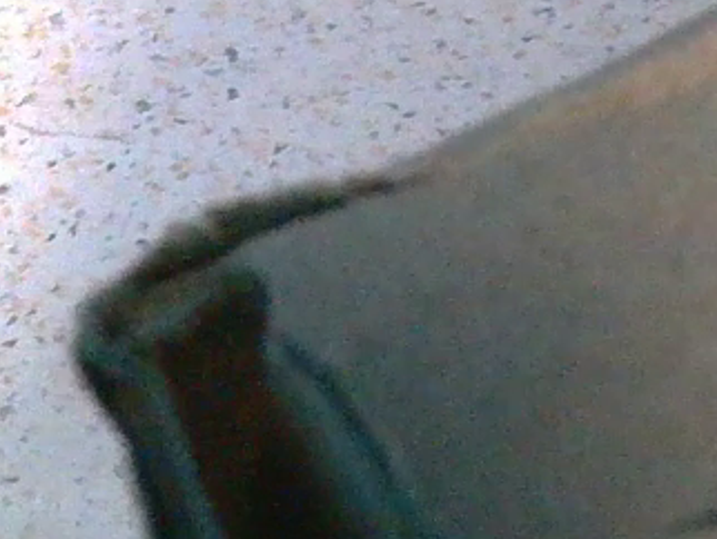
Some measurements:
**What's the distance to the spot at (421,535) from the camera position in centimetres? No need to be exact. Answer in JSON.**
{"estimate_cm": 16}

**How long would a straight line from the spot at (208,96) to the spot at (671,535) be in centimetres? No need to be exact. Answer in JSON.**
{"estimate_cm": 15}

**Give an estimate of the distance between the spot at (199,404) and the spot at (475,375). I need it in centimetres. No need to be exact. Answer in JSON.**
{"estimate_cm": 6}

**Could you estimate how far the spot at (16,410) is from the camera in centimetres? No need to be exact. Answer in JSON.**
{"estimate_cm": 18}

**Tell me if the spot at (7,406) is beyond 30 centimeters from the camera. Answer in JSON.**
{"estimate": false}

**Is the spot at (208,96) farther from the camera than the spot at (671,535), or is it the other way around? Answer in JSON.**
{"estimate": "spot at (208,96)"}

